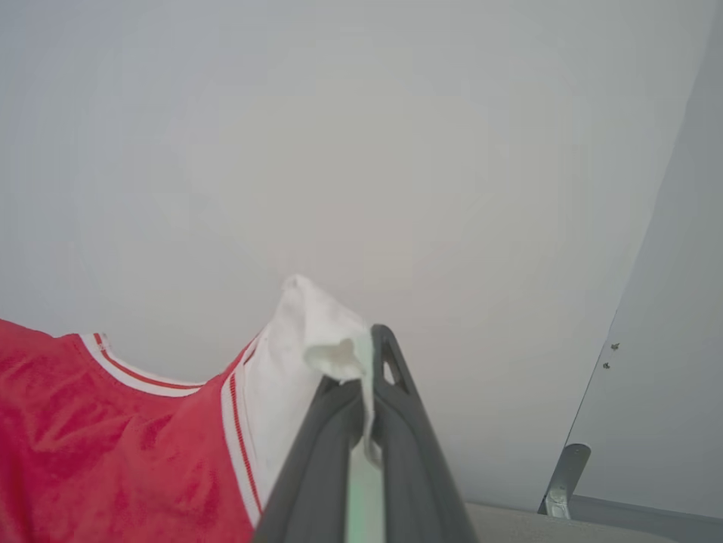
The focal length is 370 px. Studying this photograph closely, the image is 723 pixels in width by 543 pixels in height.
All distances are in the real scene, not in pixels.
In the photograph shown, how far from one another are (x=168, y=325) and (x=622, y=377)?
0.65m

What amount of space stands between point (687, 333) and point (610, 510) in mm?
288

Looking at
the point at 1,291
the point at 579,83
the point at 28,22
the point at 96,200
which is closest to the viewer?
the point at 579,83

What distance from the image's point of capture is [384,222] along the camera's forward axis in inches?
17.98

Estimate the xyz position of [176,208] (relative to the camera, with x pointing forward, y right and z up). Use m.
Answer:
(0.490, -0.243, 0.082)

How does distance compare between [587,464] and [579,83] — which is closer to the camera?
[579,83]

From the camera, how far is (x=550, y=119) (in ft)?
1.22

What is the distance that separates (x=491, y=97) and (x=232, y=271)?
386 millimetres

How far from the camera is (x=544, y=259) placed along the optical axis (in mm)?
446

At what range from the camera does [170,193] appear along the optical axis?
0.48m

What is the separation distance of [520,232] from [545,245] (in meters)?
0.03

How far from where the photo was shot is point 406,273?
1.592 ft

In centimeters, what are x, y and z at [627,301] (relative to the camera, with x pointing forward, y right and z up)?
(45.7, 32.9, -3.7)

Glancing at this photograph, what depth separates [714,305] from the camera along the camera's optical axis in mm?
489

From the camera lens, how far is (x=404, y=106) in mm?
390

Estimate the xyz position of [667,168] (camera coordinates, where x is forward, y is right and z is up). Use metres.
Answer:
(0.374, 0.314, 0.106)

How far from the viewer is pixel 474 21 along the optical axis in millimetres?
347

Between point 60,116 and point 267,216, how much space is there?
0.28 metres

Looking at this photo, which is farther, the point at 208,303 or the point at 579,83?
the point at 208,303

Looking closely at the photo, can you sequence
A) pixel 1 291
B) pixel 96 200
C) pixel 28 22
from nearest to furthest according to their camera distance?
1. pixel 28 22
2. pixel 96 200
3. pixel 1 291

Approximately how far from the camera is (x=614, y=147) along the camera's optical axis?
1.216 ft

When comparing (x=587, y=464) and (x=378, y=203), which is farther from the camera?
(x=587, y=464)

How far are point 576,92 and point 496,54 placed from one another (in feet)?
0.28
